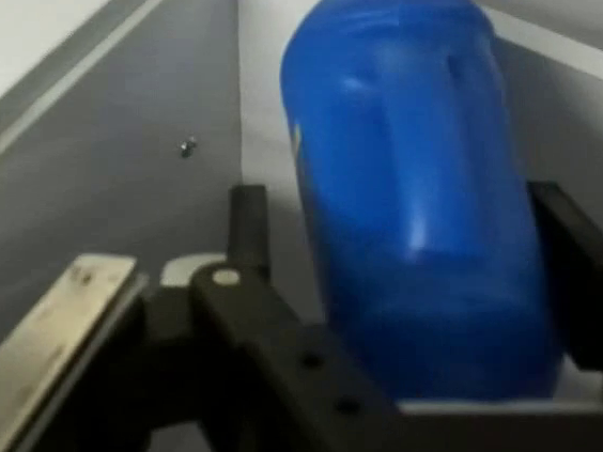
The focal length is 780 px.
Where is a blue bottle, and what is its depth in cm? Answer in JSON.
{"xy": [426, 249], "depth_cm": 14.7}
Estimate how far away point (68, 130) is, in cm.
19.7
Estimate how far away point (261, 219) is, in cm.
14.8
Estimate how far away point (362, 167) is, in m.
0.159
